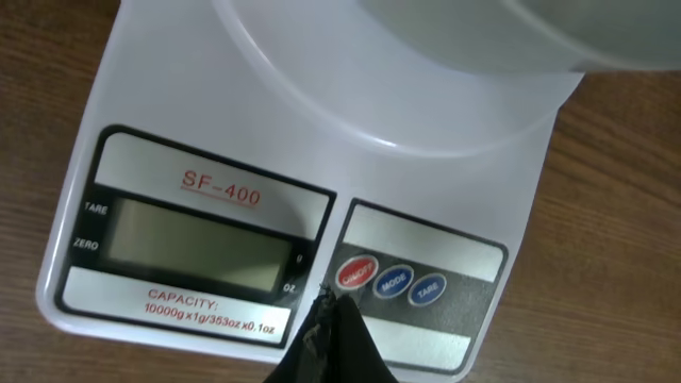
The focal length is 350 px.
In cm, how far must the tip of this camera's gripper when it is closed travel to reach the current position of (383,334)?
4.0

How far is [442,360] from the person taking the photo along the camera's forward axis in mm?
135

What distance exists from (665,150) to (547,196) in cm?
9.0

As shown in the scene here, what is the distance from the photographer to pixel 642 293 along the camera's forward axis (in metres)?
0.191

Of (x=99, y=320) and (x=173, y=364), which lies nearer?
(x=99, y=320)

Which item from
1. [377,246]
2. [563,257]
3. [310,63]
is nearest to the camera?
[310,63]

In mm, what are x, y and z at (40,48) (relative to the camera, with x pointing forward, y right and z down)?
(108, -95, -45)

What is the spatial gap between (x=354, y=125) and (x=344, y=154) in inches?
0.60

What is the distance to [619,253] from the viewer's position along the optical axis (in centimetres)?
18.5

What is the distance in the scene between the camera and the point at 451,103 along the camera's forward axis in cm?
10.6

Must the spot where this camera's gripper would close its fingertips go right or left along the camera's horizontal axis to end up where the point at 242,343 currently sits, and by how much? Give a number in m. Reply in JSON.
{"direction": "left", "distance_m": 0.032}

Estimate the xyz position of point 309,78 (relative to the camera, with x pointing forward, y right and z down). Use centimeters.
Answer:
(9.6, -0.9, -3.2)

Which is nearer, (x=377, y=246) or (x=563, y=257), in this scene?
(x=377, y=246)

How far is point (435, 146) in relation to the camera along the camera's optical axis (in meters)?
0.108

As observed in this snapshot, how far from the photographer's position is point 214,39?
0.100 m

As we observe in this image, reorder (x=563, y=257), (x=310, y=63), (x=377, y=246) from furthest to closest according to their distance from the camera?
(x=563, y=257), (x=377, y=246), (x=310, y=63)

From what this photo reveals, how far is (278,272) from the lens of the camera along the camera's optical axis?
11.3cm

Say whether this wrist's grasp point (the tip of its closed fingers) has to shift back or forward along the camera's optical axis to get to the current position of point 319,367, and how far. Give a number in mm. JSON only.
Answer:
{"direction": "back", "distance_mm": 36}

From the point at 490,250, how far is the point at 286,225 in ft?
0.260

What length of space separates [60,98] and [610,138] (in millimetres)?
244

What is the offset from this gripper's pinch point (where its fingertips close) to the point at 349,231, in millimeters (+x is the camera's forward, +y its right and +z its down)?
(22, 4, -20)

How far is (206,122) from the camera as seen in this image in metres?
0.101

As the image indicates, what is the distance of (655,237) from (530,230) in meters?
0.091

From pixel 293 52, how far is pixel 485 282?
0.109 meters

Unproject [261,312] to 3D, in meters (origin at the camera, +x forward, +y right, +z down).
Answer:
(0.114, -0.026, 0.040)

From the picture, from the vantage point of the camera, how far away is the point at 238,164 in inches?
4.14

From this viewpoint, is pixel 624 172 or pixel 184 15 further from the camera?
pixel 624 172
